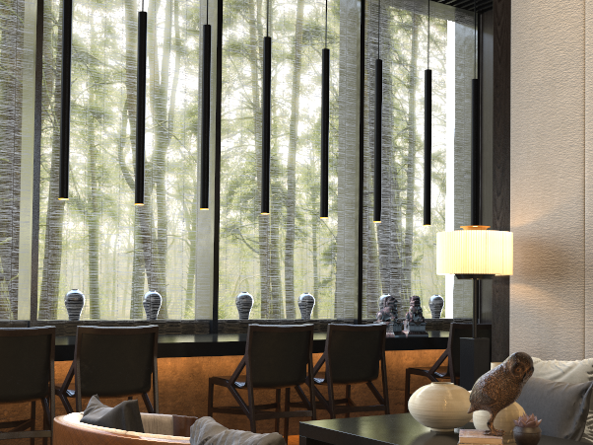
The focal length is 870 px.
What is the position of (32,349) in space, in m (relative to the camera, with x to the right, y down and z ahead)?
(-1.35, 0.65, 4.48)

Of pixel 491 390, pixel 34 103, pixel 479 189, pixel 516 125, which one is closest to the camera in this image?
pixel 491 390

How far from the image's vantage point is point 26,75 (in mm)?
6611

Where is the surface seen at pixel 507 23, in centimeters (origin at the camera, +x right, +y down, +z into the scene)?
(111, -104, 463)

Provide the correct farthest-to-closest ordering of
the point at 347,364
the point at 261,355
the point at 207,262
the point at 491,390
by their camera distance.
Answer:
the point at 207,262 → the point at 347,364 → the point at 261,355 → the point at 491,390

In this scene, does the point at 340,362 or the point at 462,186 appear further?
the point at 462,186

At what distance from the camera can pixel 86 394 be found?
467cm

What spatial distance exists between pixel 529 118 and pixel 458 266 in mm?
881

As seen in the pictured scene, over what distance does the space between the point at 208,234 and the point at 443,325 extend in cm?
275

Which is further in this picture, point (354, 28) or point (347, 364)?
point (354, 28)

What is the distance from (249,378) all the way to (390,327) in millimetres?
1604

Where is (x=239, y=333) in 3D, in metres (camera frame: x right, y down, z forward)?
(-0.44, 0.86, 6.70)

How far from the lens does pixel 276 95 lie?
23.1 m

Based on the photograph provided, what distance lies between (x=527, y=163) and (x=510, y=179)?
14cm

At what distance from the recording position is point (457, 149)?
9.22 meters

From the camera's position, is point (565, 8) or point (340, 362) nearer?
point (565, 8)

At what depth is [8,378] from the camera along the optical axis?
4431 millimetres

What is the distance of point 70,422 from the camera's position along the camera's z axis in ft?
8.67

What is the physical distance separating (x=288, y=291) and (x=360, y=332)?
17.4 meters

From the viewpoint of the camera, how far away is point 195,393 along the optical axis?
5791mm

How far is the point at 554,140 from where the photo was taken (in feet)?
14.1

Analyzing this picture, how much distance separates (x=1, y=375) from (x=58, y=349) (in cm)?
59

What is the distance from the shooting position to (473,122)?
7.36 metres
